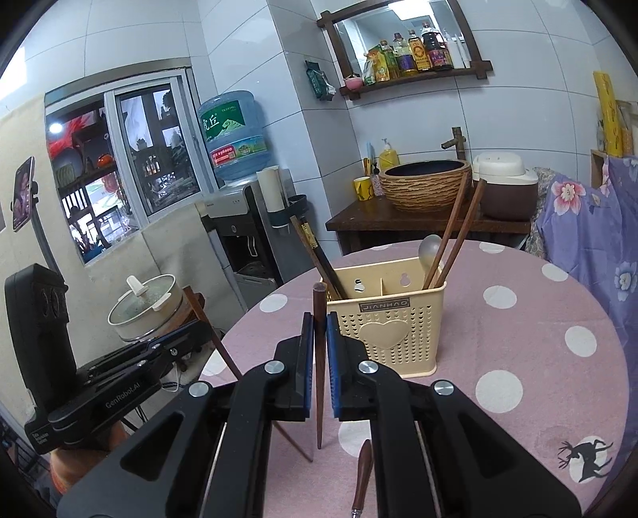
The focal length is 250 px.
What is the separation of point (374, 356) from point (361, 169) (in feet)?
3.774

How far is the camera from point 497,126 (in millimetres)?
771

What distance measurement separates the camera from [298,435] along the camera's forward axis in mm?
260

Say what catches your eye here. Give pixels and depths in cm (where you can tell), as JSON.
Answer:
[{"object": "brown-handled utensil", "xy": [363, 474]}, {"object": "pot", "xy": [144, 307], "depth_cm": 57.5}, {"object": "cream perforated utensil holder", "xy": [387, 327], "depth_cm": 25.8}, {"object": "spoon", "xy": [431, 245], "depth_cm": 26.5}]

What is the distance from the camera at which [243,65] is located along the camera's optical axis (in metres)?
0.866

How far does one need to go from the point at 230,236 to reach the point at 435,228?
88.0 centimetres

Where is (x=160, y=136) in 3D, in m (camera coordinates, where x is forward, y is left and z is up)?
(0.913, 0.785, 0.599)

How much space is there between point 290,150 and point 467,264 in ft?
2.782

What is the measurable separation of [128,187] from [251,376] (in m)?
1.120

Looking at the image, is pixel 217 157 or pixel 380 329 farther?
pixel 217 157

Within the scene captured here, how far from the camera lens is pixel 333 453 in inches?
8.93

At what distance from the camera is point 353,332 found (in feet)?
0.893

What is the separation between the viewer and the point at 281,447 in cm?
24.6

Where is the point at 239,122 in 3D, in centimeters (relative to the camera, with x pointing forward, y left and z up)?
(84.6, 32.5, 54.3)

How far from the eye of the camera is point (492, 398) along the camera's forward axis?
8.49 inches

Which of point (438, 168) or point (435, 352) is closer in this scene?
point (435, 352)

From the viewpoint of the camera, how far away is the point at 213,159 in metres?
0.927

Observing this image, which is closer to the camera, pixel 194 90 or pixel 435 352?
pixel 435 352
